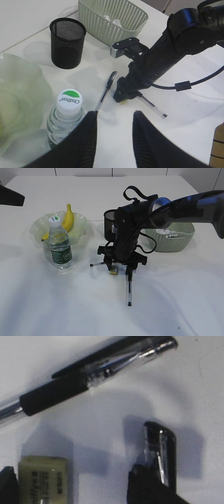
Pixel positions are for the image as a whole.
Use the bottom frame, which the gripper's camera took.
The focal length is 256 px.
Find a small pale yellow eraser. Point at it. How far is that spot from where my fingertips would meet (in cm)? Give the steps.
Where the fingertips would meet: at (71, 473), depth ≈ 12.1 cm
Small pale yellow eraser: at (44, 493), depth ≈ 11.7 cm
Ahead = object depth - fingertip depth = 11.7 - 12.1 = -0.4 cm
Right of the fingertips ≈ -1.2 cm
Down from the fingertips ≈ 0.8 cm
Straight-line distance = sqrt(ahead^2 + right^2 + down^2) = sqrt((-0.4)^2 + (-1.2)^2 + 0.8^2) = 1.5 cm
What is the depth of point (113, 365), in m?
0.11
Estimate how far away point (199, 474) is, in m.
0.12
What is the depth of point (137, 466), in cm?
11.5
